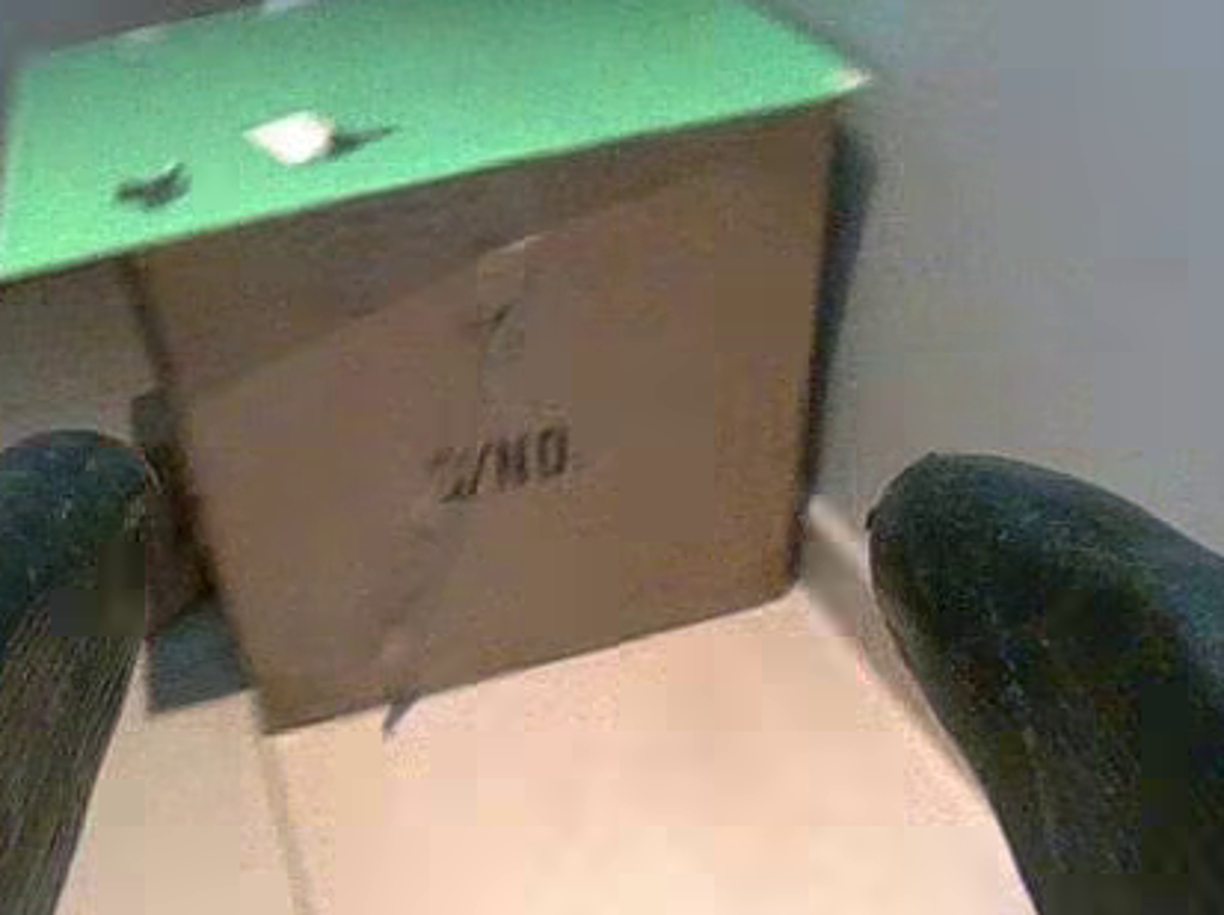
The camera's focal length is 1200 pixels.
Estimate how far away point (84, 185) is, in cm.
80.6
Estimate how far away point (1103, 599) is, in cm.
7.5
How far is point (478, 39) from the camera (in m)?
0.943
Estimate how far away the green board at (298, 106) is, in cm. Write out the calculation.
Actual size ≈ 57.4 cm
Edge pixels: (0, 171), (751, 9)
Apparent size = √((751 − 0)² + (171 − 9)²) = 768 px
Depth = focal length × actual size ÷ apparent size = 1200 × 57.4 ÷ 768 = 89.7 cm
